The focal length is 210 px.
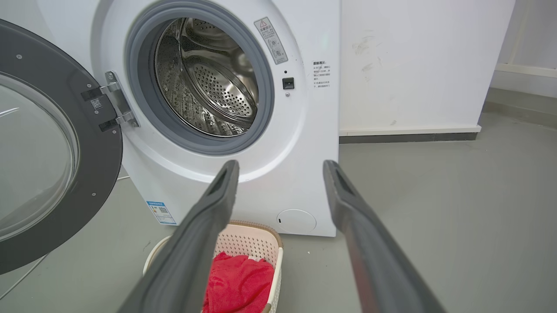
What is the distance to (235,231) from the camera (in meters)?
0.594

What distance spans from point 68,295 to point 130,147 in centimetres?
50.7

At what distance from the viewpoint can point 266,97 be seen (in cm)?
45.2

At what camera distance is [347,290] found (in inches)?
21.29

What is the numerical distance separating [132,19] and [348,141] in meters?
0.971

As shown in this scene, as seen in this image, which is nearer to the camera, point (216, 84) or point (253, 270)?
point (253, 270)

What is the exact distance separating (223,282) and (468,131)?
46.14 inches

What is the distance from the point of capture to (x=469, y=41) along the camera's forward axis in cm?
79.1

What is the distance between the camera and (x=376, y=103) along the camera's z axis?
0.979 m

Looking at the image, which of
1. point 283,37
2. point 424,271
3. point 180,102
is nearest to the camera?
point 283,37

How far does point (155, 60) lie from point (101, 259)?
2.276 ft

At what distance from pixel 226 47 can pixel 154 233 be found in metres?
0.726

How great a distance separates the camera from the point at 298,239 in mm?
685

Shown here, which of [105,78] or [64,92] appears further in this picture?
[105,78]

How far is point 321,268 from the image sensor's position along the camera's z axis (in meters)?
0.600

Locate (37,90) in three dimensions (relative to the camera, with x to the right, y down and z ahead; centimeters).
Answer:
(-44.1, -12.0, 37.6)

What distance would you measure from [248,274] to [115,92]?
0.544 meters

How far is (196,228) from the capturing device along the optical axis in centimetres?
7.6

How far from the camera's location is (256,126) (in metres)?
0.489

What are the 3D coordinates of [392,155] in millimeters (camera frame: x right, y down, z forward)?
(533, 1, 977)

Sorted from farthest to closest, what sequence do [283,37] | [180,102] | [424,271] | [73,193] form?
[180,102]
[424,271]
[73,193]
[283,37]

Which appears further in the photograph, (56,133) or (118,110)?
(118,110)

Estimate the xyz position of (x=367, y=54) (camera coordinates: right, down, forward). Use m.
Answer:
(0.381, -0.419, 0.882)
